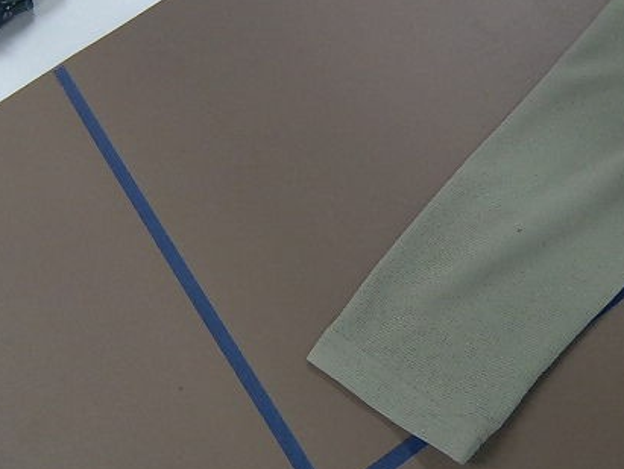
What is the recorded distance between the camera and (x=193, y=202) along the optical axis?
0.507 m

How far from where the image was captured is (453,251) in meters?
0.453

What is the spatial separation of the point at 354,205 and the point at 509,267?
11.2 cm

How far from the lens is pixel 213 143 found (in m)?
0.523

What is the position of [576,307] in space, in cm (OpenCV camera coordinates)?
(16.2, 4.5, 42.4)

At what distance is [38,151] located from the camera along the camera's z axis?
551 mm

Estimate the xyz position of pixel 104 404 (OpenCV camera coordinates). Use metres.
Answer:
(-0.133, 0.110, 0.463)

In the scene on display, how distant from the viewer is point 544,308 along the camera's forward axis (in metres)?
0.427

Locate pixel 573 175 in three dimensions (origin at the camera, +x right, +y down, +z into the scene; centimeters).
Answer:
(17.2, -3.9, 45.6)

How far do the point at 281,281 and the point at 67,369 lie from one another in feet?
0.502

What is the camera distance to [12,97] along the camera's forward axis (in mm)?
576

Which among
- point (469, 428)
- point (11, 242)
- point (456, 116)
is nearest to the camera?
point (469, 428)

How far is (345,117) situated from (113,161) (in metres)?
0.175

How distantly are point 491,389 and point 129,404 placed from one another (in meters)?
0.228

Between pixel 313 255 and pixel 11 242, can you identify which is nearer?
pixel 313 255

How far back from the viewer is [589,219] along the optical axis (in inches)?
17.41

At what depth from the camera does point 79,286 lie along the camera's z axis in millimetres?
500

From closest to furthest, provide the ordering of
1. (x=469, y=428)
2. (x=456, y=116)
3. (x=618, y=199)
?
1. (x=469, y=428)
2. (x=618, y=199)
3. (x=456, y=116)

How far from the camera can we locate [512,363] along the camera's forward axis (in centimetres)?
41.8

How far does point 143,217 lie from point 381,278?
0.584 ft

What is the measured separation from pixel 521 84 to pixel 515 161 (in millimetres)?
62

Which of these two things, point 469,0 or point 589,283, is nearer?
point 589,283

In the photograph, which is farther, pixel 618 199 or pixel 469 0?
pixel 469 0
